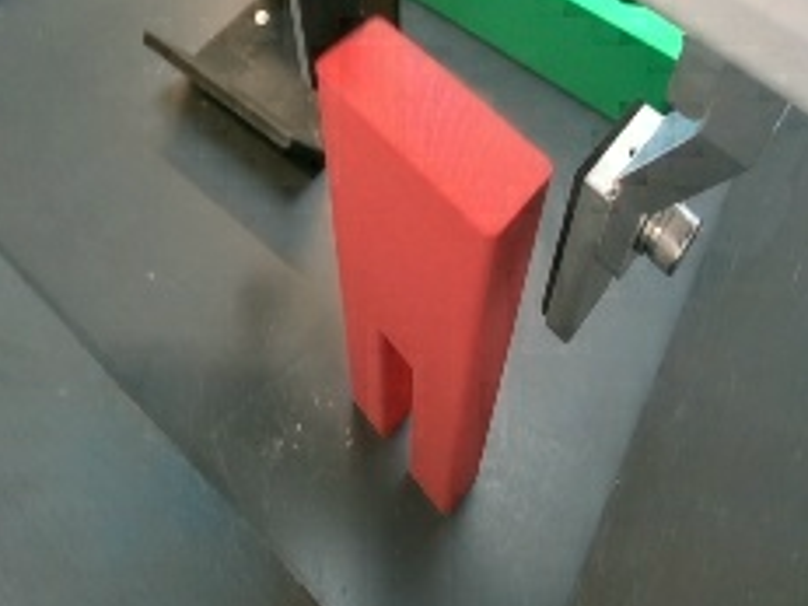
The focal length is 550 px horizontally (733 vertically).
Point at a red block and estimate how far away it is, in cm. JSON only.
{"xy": [438, 201], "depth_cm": 12.9}
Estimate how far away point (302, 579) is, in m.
0.231
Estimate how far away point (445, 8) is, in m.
0.395
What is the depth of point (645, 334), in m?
0.286
